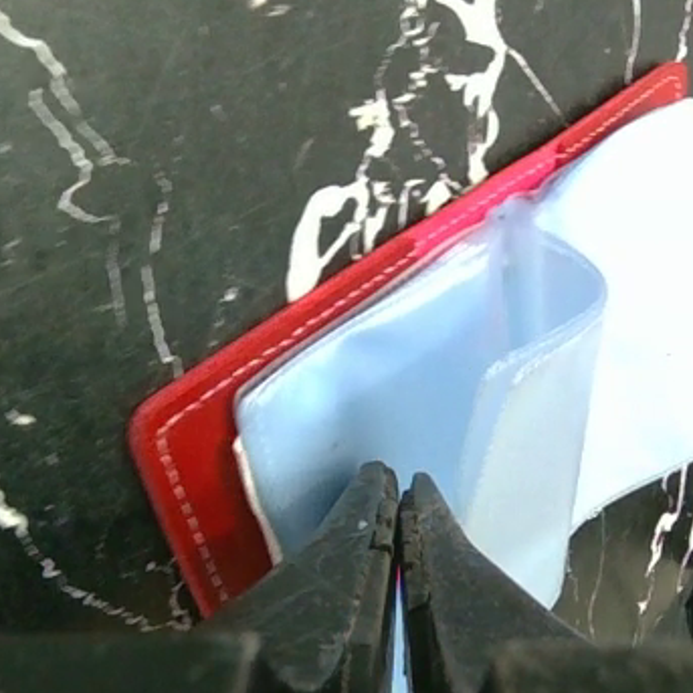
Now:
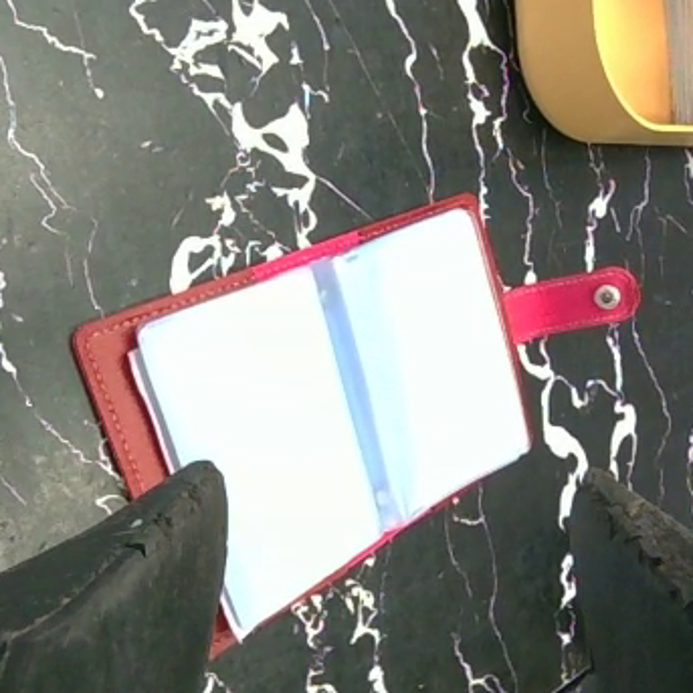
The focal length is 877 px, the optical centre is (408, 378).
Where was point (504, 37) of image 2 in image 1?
out of view
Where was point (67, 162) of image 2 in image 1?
[111, 54]
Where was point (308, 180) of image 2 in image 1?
[495, 56]
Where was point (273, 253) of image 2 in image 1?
[437, 197]
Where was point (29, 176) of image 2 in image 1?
[30, 97]
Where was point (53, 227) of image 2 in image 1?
[85, 208]
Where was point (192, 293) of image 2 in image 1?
[323, 299]
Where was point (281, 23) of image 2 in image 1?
out of view
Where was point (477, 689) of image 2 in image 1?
out of view
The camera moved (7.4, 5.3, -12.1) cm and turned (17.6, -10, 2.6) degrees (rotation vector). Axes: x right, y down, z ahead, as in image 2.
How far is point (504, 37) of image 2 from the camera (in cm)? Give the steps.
Same point in image 1: out of view, so can't triangulate
Depth by eye ≈ 33.7 cm
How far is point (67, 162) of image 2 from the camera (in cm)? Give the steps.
Same point in image 1: (111, 54)
Lens distortion: small
With the camera's turn undone = (111, 54) rotated by (-17.6, 10, -2.6) degrees = (280, 353)
Disparity in x = 280 - 67 = 213 px
Pixels from centre = 280 - 408 = -128 px
Depth = (focal length · move right - pixels from centre · move ahead) / disparity = (877 · 7.4 - (-128) · (-12.1)) / 213 = (6489.8 - 1548.8) / 213 = 4941 / 213 = 23.2 cm
